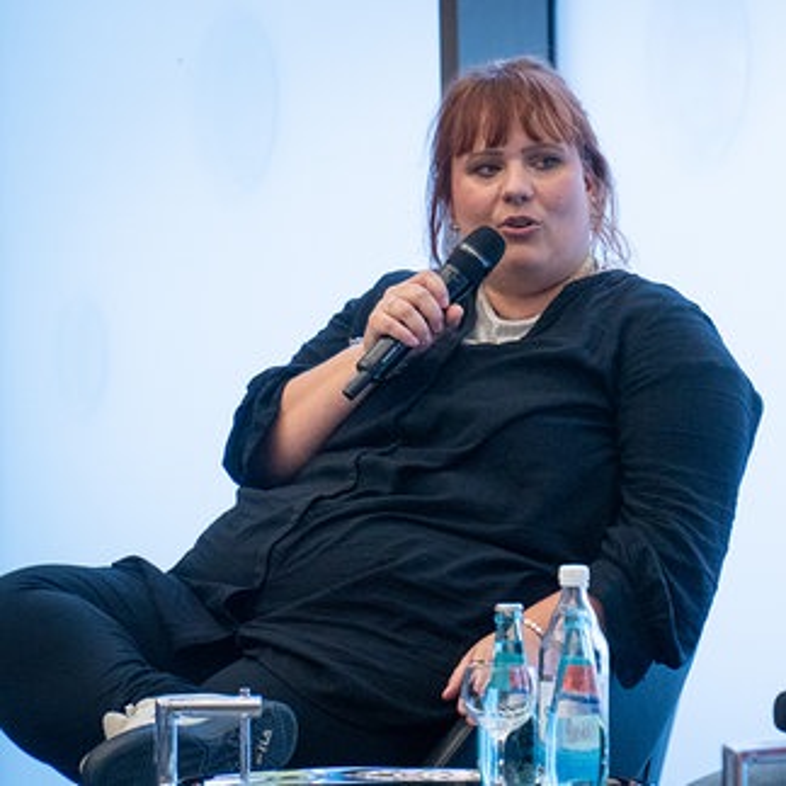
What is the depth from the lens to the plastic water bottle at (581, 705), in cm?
433.2
